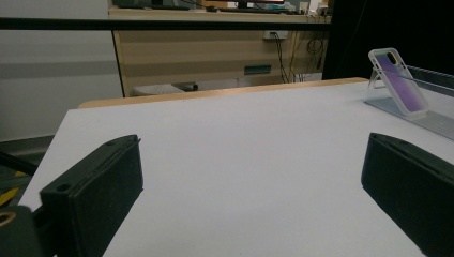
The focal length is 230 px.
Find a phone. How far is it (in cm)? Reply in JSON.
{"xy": [394, 74], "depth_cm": 44.3}
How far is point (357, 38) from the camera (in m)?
1.32
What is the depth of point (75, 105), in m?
1.29
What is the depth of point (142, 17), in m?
1.22
